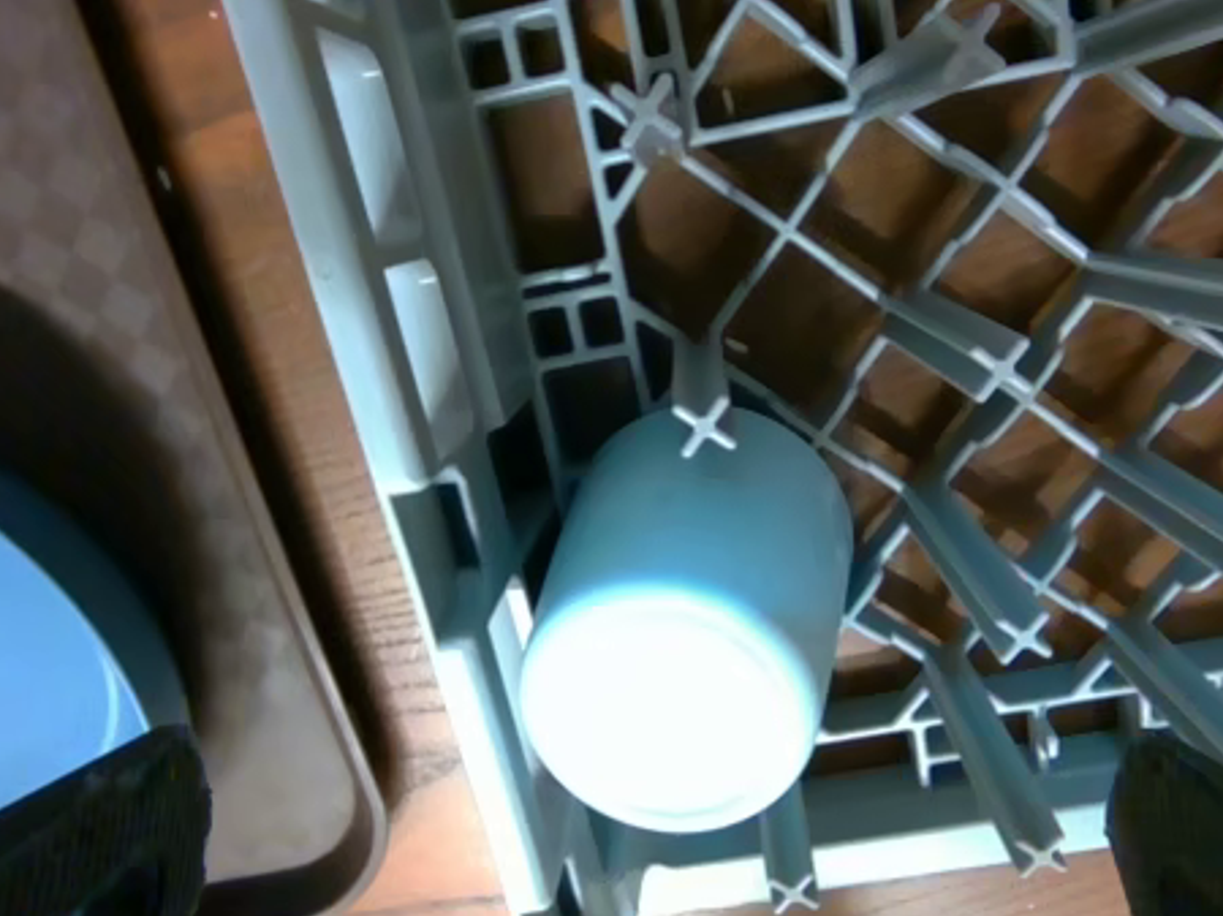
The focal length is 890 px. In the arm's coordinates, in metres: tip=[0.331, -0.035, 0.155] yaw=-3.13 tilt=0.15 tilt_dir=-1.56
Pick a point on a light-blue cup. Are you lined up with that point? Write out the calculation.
Light-blue cup: pixel (688, 621)
Where the gripper would land: (671, 584)
Gap right in the image ≈ 0.003 m
Gap up in the image ≈ -0.006 m
Image right, in the arm's axes = (cos(yaw), sin(yaw)) = (cos(-3.13), sin(-3.13)) = (-1.000, -0.012)
Image up, in the arm's axes = (-sin(yaw), cos(yaw)) = (0.012, -1.000)
Move = gap right · image right + gap up · image up = 0.003 · (-1.000, -0.012) + (-0.006) · (0.012, -1.000) = (-0.003, 0.006) m
Target = tip + move = (0.331, -0.035) + (-0.003, 0.006) = (0.328, -0.029) m
Length of the move = √((-0.003)² + 0.006²) = 0.007 m
Lined up (within 0.02 m)? 0.007 < 0.02, so yes
